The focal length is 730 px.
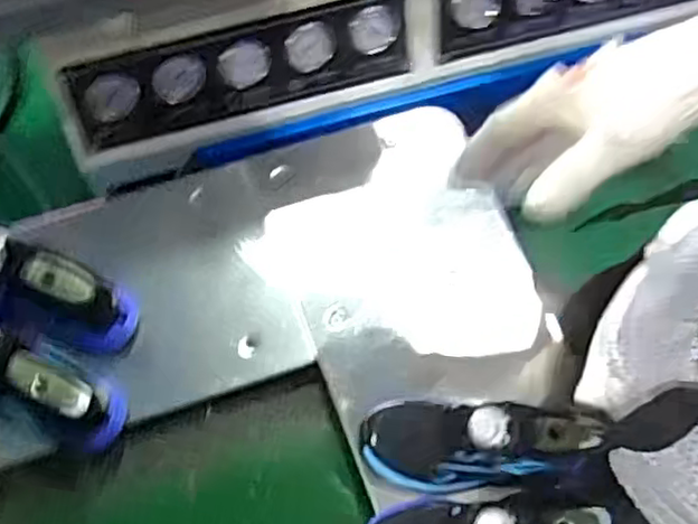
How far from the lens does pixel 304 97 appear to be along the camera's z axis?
918mm

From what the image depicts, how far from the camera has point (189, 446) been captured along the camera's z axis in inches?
27.45

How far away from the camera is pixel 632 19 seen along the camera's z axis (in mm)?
1009

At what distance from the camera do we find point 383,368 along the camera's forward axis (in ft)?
2.386

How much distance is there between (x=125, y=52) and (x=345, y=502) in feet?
1.764

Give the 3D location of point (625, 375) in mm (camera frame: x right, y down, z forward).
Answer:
(225, 95, 626)

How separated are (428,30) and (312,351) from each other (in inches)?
17.51

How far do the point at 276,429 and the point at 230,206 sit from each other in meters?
0.240

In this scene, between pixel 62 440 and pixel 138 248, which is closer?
pixel 62 440

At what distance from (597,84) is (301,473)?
0.440m

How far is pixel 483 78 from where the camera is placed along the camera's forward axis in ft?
3.226

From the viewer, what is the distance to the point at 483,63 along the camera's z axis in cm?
96.9

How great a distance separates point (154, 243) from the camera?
0.756m

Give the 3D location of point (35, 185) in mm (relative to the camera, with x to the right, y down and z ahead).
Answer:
(-674, -163, 1509)

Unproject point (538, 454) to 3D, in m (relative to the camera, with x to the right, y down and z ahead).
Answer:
(0.157, 0.164, 0.629)

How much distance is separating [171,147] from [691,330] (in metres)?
0.617

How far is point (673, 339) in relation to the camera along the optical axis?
0.535 metres

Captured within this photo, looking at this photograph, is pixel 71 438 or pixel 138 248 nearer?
pixel 71 438

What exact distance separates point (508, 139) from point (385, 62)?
0.449 m

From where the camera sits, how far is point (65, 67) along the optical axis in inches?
31.81
